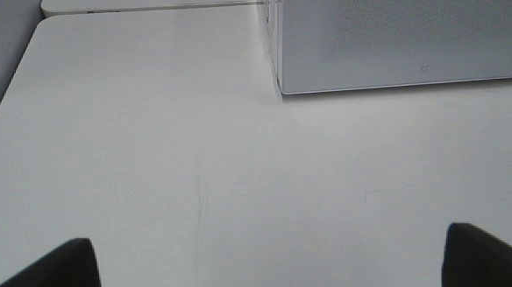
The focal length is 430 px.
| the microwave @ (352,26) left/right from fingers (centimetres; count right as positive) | 9.1 |
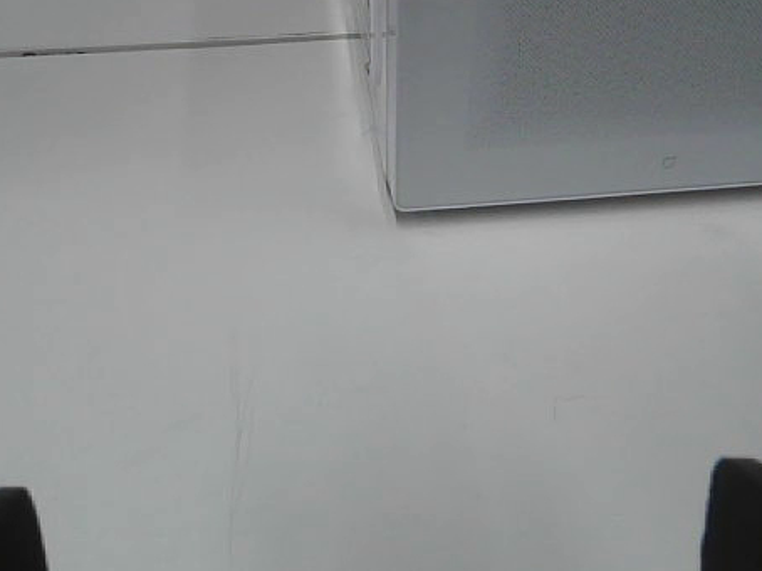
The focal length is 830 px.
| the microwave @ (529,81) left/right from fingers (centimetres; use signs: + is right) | 9.1 |
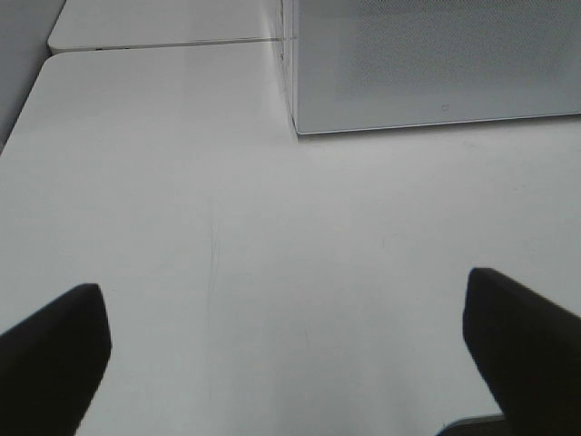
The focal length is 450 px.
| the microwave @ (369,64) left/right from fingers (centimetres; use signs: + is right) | 9.1 |
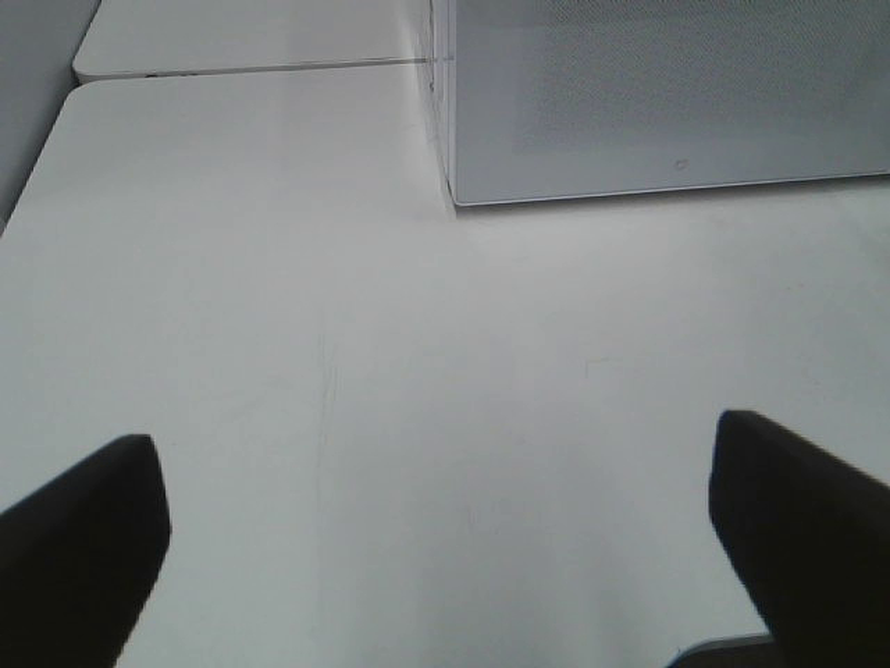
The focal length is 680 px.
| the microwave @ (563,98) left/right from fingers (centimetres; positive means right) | 8.9 |
